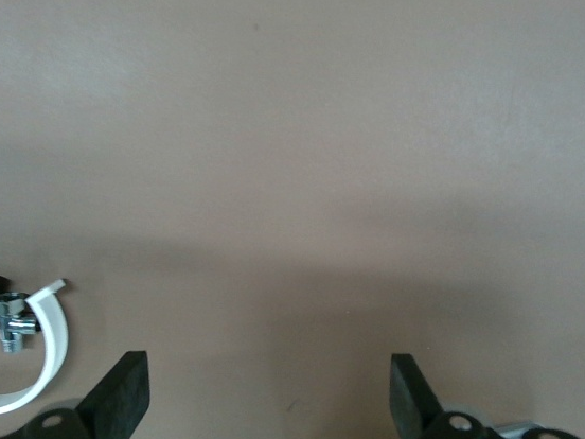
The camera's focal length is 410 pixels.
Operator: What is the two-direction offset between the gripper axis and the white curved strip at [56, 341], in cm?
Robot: To line the gripper up with the white curved strip at [56, 341] in its own frame, it should move 22.3 cm left and 7.6 cm down.
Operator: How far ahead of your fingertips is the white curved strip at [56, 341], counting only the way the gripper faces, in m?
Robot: Around 0.227 m forward.
